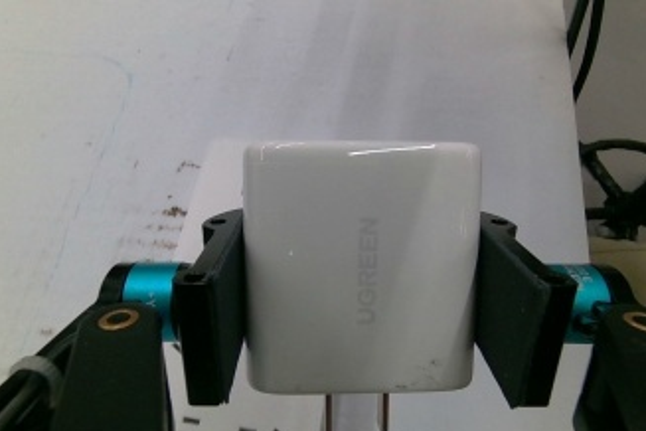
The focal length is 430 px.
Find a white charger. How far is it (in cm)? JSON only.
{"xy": [360, 210], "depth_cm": 8.9}
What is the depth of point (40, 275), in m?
0.246
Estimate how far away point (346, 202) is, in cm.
8.9
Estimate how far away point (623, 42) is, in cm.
112.9
